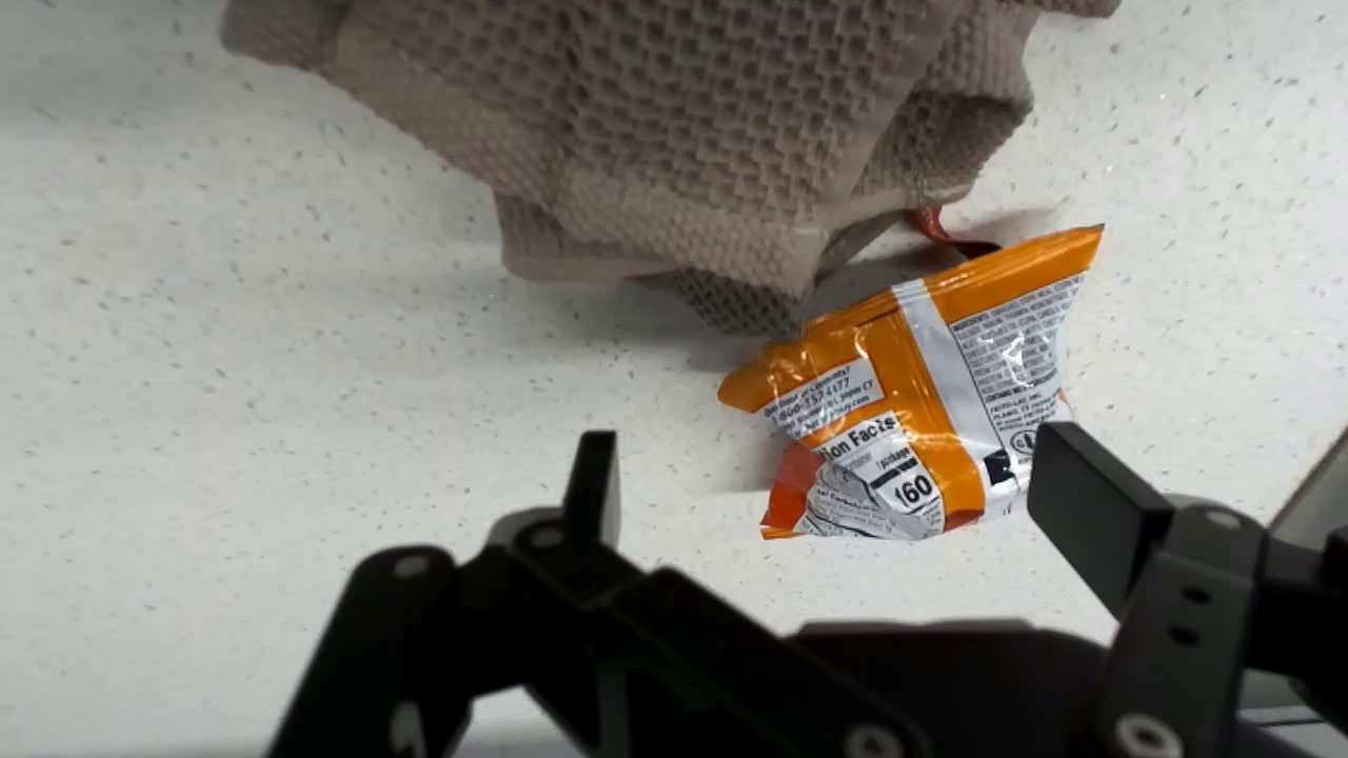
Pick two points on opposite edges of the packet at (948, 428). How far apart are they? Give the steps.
Actual size ≈ 7.8 cm
Edges: (901, 283), (978, 520)
Size in pixels = √((978 - 901)² + (520 - 283)²) = 249 px
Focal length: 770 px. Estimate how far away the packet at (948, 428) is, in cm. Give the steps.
Depth = focal length × actual size / size in pixels = 770 × 7.8 / 249 = 24.1 cm
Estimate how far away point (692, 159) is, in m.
0.160
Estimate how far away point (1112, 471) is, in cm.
13.5
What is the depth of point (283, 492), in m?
0.291
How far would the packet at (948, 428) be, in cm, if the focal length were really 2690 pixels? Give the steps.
Depth = focal length × actual size / size in pixels = 2690 × 7.8 / 249 = 84.3 cm
